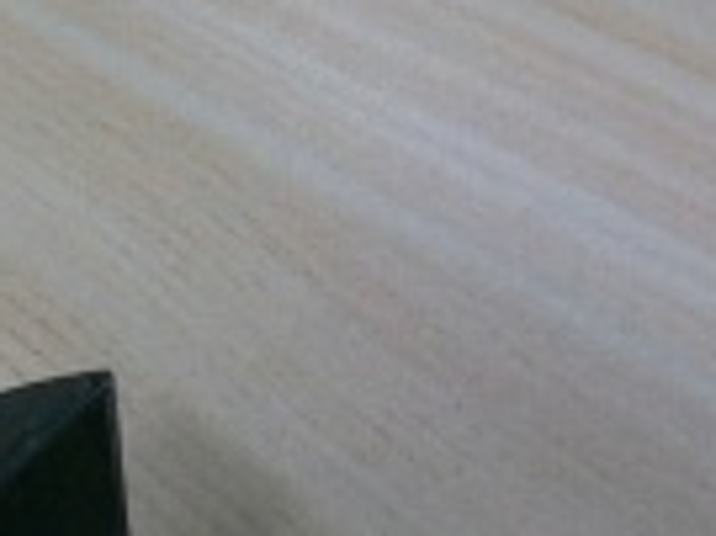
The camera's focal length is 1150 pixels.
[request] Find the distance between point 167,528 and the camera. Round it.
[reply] about 0.10 meters
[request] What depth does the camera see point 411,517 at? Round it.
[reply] about 0.10 meters
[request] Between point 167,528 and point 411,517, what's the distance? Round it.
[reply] about 0.02 meters
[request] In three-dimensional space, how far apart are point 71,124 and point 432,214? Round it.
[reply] about 0.04 meters
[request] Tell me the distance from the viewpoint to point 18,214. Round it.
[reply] about 0.12 meters
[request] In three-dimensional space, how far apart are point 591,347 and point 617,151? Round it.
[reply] about 0.02 meters
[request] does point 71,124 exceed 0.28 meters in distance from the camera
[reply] no
